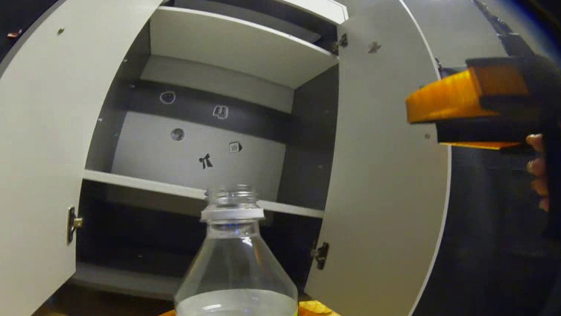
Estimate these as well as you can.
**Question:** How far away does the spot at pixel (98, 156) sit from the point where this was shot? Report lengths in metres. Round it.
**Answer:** 0.38 metres

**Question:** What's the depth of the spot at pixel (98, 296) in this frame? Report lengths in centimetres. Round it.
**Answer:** 34 centimetres

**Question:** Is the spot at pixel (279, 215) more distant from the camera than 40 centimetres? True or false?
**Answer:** True

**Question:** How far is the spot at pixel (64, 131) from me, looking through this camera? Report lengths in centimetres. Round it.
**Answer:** 21 centimetres

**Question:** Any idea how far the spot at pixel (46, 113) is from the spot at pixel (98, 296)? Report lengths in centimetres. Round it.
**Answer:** 50 centimetres

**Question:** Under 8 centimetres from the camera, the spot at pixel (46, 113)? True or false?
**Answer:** False

